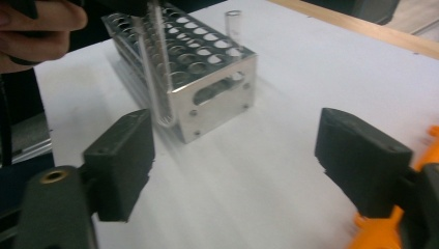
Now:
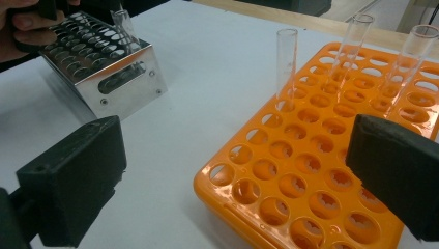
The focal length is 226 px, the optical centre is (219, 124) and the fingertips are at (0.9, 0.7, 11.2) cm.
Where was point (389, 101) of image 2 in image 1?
out of view
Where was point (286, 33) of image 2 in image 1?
out of view
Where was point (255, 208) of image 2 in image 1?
out of view
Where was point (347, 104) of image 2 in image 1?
out of view
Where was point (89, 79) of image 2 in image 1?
[188, 87]
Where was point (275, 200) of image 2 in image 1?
out of view
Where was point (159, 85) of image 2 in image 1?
[249, 99]
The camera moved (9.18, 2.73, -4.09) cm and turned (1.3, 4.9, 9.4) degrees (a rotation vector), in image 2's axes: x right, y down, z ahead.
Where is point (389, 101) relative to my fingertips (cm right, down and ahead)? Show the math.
Same point in image 1: out of view, so can't triangulate
Estimated depth ≈ 19.5 cm
Right of the camera ≈ 14.9 cm
Down from the camera ≈ -2.0 cm
Offset = (right, down, depth) − fingertips = (14.9, -2.0, 19.5) − (0.9, 0.7, 11.2) = (14.0, -2.7, 8.3) cm
Between the fingers? no
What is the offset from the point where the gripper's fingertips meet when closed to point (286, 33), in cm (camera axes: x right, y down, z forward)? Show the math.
Same point in image 1: out of view, so can't triangulate
Estimated depth ≈ 16.5 cm
Right of the camera = (x − centre x) × depth / focal length = (286 − 219) × 16.5 / 226 = 4.9 cm
Down from the camera = (y − centre y) × depth / focal length = (33 − 124) × 16.5 / 226 = -6.6 cm
Offset = (right, down, depth) − fingertips = (4.9, -6.6, 16.5) − (0.9, 0.7, 11.2) = (4.0, -7.3, 5.3) cm
Between the fingers? no
